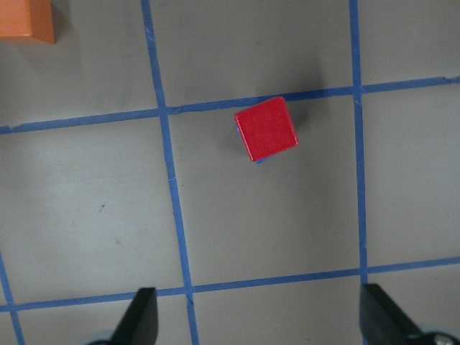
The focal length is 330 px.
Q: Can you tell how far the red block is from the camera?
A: 31.8 cm.
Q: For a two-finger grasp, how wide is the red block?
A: 4.9 cm.
